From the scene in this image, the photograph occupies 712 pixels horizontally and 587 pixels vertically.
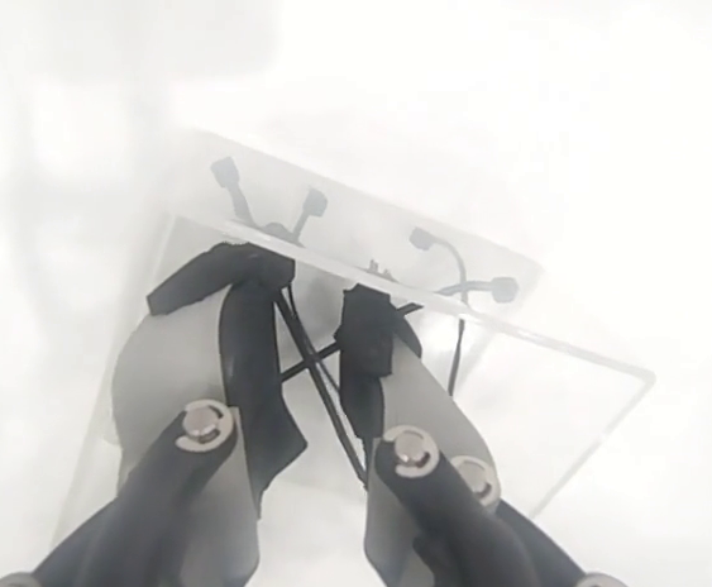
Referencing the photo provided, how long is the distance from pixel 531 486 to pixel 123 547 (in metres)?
0.14

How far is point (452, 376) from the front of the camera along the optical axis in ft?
0.52

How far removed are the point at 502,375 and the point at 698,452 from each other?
0.256 feet

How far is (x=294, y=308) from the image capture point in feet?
0.44

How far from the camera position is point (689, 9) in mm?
121

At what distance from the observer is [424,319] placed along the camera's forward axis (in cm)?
14.7

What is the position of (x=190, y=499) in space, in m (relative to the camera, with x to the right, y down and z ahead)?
(-0.024, 0.030, 0.079)

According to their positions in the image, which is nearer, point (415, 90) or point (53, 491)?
point (415, 90)

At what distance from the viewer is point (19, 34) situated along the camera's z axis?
0.340ft

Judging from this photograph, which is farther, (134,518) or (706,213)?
(706,213)

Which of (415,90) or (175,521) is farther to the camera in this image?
(415,90)

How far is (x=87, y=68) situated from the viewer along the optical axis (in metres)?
0.11

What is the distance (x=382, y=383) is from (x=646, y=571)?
17.3 cm

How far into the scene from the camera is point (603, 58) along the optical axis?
0.12m

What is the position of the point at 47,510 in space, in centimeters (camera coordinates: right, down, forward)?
(-9.4, 6.6, 16.1)

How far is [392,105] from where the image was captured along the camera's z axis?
12.0cm

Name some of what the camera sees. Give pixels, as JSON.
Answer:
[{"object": "clear plate", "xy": [549, 405]}, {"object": "thin black zip tie", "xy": [314, 370]}]
